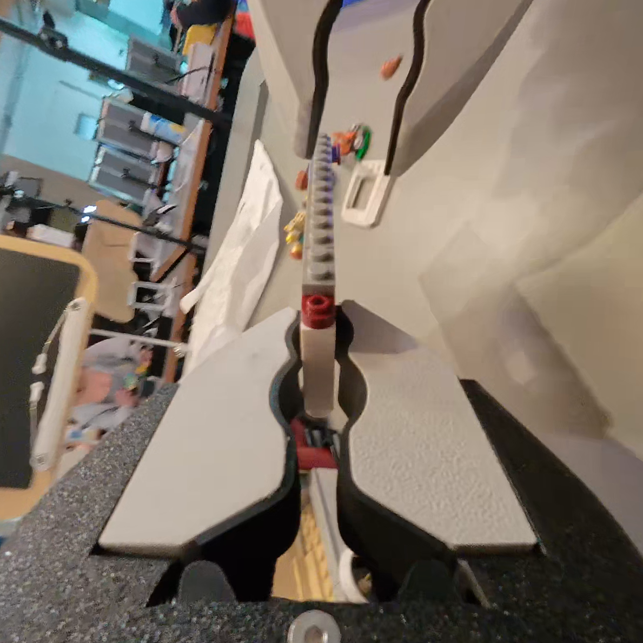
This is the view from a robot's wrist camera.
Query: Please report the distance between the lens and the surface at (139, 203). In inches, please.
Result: 99.5 in.
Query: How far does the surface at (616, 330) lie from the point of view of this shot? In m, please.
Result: 0.135 m.
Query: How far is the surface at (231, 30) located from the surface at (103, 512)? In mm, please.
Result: 2395 mm.
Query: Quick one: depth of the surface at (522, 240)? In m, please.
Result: 0.174 m.
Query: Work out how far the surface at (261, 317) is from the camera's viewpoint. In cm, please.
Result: 41.8 cm.
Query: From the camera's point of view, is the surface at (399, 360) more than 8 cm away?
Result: Yes.
